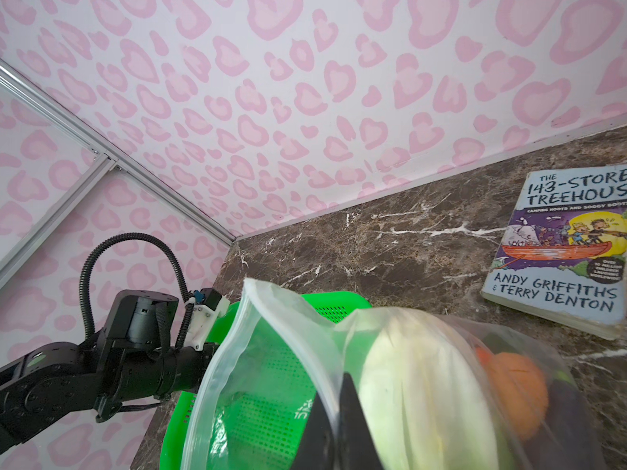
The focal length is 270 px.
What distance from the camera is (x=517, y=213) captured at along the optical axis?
1.167 ft

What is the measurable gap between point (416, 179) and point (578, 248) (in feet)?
1.01

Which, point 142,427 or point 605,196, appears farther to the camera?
point 142,427

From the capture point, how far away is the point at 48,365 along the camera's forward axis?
0.966 ft

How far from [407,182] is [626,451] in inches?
17.93

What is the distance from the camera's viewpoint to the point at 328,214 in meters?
0.68

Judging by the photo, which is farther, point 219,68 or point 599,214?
point 219,68

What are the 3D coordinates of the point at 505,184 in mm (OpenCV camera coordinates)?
(316, -77, 412)

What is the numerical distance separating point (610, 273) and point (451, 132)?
1.021 feet

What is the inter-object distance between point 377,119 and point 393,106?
3.9 cm

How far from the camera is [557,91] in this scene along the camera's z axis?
37.5 centimetres

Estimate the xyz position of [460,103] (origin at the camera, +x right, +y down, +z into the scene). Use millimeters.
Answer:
(248, -207, 430)

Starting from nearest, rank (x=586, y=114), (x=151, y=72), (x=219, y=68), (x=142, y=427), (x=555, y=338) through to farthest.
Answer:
(x=555, y=338) → (x=586, y=114) → (x=219, y=68) → (x=151, y=72) → (x=142, y=427)

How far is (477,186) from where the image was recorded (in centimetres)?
44.3

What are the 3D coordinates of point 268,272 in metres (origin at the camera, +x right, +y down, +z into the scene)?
(-0.113, 0.092, 0.707)

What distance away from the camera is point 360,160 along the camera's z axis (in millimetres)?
578

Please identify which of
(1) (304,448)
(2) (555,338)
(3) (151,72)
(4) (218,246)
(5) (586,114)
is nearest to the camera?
(1) (304,448)

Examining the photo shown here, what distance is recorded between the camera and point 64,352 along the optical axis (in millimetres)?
323

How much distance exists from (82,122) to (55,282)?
37.1 centimetres

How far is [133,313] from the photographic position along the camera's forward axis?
344 mm

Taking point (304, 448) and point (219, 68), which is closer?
point (304, 448)

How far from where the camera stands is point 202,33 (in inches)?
18.77

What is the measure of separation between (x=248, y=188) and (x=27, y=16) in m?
0.48
